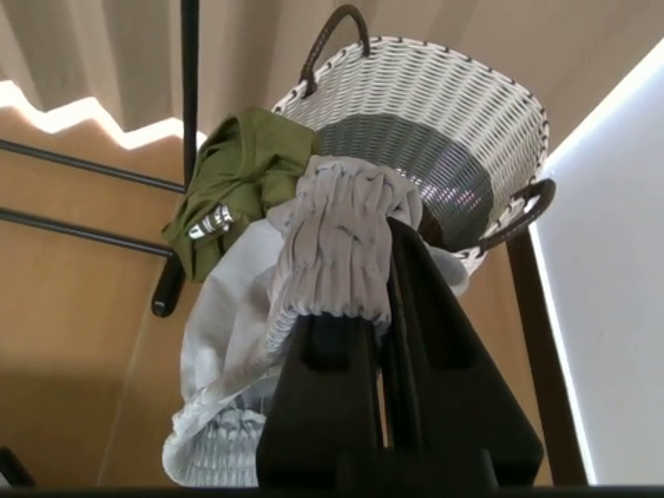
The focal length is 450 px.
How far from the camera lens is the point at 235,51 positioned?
833 mm

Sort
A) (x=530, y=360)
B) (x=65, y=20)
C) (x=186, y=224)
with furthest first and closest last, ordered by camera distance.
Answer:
(x=530, y=360)
(x=65, y=20)
(x=186, y=224)

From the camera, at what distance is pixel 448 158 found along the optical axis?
829 millimetres

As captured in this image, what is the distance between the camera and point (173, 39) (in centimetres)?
82.0

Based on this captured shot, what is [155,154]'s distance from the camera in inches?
38.44

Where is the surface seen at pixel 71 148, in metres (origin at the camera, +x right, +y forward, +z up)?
(-0.540, 0.937, 0.208)

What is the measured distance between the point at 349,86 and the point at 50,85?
2.115 ft

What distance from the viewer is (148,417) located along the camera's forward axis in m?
0.723

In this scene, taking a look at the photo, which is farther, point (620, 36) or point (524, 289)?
point (524, 289)

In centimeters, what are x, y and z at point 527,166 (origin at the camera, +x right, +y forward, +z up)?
(28.0, 63.7, 11.7)

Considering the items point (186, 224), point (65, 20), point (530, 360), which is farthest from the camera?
point (530, 360)

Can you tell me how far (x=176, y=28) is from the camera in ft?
2.621

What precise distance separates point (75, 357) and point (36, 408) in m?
0.090

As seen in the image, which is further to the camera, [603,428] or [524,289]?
[524,289]

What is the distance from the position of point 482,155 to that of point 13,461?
78.4 centimetres

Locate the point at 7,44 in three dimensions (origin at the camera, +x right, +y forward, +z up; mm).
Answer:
(-586, 815, 369)

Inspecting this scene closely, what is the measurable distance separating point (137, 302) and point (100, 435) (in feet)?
0.745

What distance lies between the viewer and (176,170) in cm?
97.1

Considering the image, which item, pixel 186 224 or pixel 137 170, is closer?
pixel 186 224

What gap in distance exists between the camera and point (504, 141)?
74.5cm

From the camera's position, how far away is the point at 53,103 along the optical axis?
942 mm

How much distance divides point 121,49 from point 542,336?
1.011m

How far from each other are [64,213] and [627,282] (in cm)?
104.9
